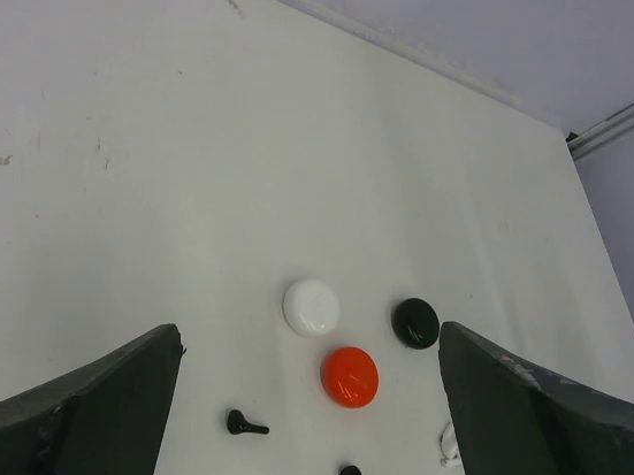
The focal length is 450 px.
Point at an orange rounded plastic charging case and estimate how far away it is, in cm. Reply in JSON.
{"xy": [349, 377], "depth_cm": 35.1}
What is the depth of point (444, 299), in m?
0.475
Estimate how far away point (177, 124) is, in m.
0.369
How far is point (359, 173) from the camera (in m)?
0.472
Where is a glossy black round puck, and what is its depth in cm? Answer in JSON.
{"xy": [415, 323], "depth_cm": 41.0}
